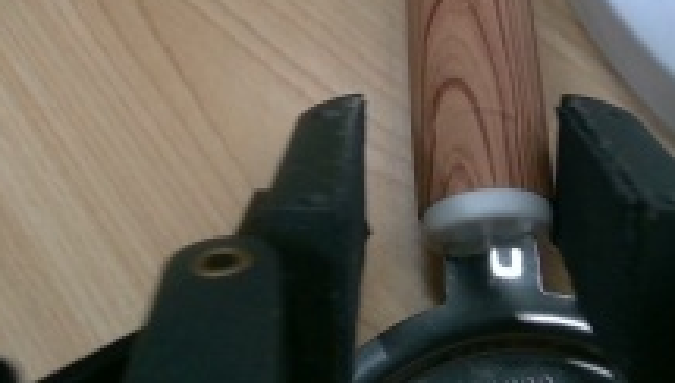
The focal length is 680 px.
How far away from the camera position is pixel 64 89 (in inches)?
5.66

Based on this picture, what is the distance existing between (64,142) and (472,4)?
8.2 cm

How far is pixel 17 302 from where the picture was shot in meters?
0.125

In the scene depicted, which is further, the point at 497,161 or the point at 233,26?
the point at 233,26

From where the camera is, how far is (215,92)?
13.7 centimetres

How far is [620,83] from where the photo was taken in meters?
0.123

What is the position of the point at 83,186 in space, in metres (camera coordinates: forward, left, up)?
(0.133, 0.046, 0.001)

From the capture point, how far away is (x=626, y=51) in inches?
4.66

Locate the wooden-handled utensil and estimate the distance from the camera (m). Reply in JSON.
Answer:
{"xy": [469, 20], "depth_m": 0.114}

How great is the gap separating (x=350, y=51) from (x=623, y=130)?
6.7cm

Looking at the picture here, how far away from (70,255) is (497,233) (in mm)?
77

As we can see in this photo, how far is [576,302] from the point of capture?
8.5 centimetres

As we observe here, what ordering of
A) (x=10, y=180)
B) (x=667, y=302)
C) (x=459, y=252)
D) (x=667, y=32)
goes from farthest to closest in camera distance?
(x=10, y=180)
(x=667, y=32)
(x=459, y=252)
(x=667, y=302)

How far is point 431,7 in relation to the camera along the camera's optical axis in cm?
11.9

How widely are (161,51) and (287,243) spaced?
8.4 centimetres

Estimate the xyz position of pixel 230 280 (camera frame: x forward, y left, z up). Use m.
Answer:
(0.068, 0.010, -0.008)

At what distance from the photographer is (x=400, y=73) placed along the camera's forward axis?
13.2cm

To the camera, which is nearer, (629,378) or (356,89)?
(629,378)
